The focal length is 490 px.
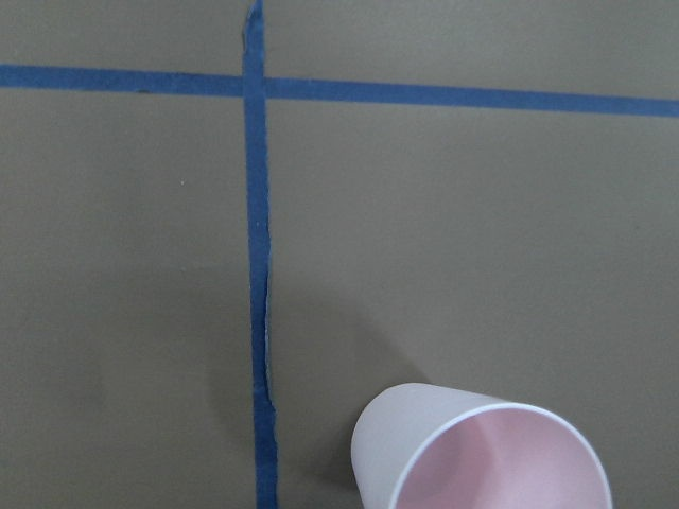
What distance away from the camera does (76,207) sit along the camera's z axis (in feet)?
0.665

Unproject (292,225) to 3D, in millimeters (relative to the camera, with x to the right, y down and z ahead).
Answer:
(-21, -14, 222)

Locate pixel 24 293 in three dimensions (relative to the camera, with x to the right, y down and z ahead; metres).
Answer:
(-0.126, 0.014, 0.197)

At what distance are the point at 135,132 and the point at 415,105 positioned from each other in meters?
0.128

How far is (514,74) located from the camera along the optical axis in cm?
25.1

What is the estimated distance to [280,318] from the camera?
0.717ft

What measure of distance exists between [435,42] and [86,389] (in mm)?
223

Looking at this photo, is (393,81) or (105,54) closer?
(105,54)

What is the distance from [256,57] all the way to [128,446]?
0.176 meters

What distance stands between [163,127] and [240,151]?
3.3 centimetres

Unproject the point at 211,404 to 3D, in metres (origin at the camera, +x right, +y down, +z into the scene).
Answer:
(-0.055, 0.063, 0.210)

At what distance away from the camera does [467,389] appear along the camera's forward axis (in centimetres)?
23.6

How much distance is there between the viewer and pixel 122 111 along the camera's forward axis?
209 millimetres

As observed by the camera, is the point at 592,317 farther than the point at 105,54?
Yes

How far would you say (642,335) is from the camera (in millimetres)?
260

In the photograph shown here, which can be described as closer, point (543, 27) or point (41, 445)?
point (41, 445)

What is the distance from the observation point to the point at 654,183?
10.51 inches

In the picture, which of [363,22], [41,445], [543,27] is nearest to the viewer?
[41,445]

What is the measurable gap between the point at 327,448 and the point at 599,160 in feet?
0.660

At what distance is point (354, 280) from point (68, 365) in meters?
0.124

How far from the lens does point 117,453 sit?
0.659ft

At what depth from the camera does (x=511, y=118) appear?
250mm

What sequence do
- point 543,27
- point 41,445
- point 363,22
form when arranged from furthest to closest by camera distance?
point 543,27
point 363,22
point 41,445
